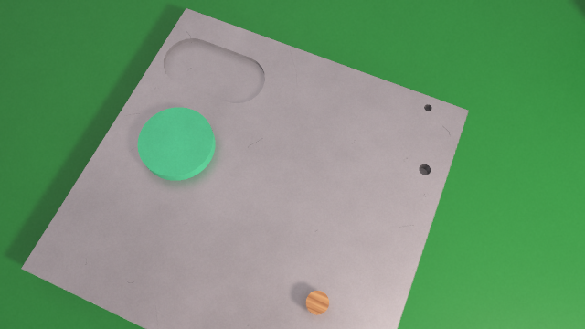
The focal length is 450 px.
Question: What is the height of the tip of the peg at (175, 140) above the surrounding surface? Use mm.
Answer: 8

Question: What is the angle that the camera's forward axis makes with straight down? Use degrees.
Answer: 21

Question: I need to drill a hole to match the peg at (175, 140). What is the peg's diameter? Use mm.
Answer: 46

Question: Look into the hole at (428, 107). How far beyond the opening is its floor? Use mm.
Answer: 5

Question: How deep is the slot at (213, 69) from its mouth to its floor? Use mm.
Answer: 3

